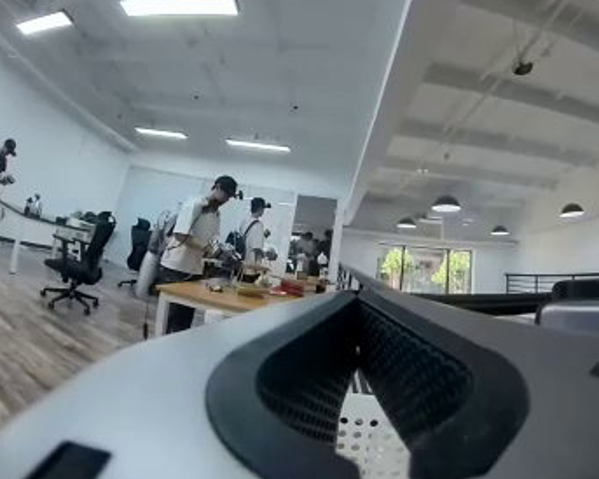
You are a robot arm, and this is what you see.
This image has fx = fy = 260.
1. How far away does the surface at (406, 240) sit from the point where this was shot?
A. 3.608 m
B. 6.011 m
B
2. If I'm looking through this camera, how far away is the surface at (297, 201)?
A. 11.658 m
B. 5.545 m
B
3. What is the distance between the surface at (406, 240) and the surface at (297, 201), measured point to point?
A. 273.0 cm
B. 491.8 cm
A
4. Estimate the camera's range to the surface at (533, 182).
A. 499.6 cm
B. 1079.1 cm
A
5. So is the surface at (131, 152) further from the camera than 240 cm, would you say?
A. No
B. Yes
B
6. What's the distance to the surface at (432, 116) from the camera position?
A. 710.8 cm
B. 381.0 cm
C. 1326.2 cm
B
